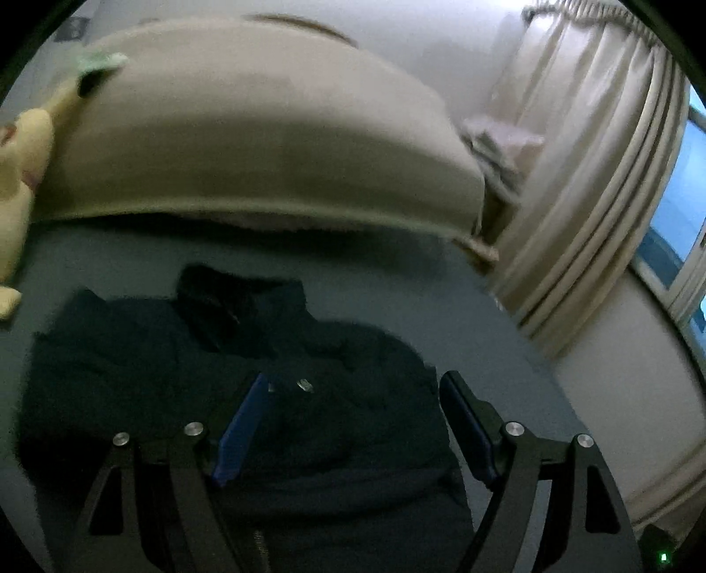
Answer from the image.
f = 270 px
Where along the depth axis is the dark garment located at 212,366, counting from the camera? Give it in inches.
~10.7 in.
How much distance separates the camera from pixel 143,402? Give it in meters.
~0.209 m.
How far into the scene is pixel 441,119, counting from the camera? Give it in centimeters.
~59.4 cm.
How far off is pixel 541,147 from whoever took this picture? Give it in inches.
~42.6 in.
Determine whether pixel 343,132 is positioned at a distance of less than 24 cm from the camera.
No.
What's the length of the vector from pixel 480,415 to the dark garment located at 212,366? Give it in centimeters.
~28.0 cm.
